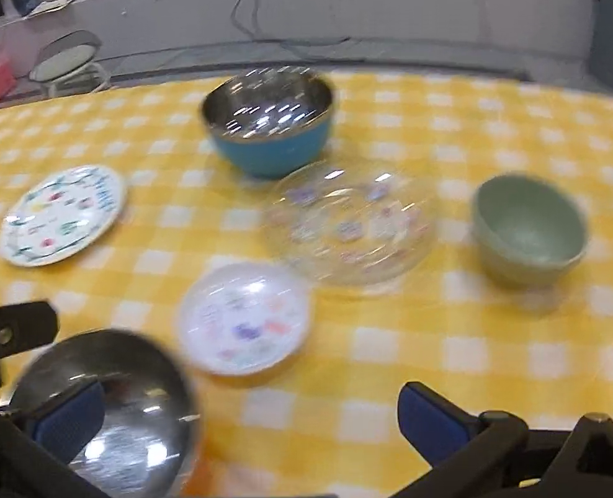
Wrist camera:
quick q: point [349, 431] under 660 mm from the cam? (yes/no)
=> yes
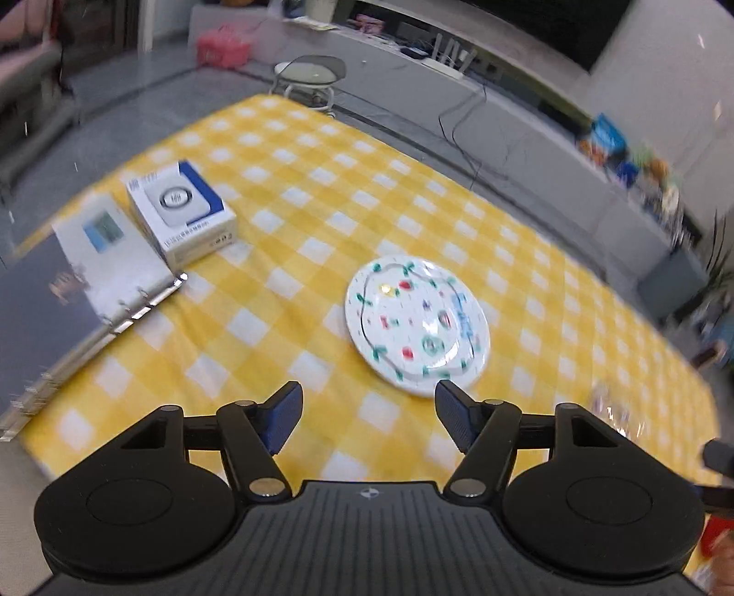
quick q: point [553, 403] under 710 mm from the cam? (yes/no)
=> yes
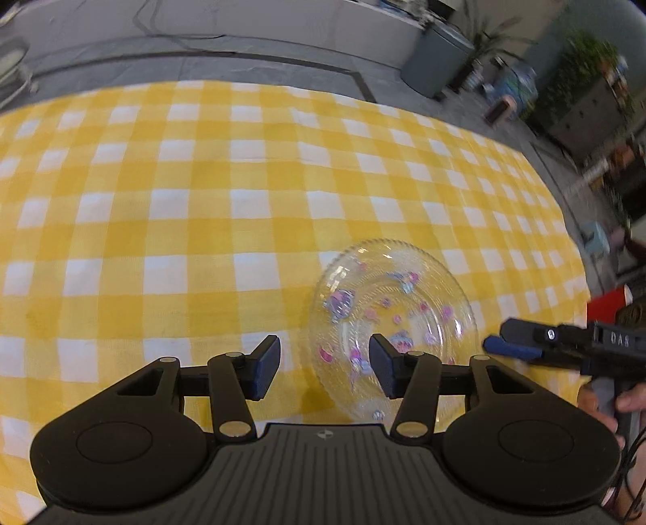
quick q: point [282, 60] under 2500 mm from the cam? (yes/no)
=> yes
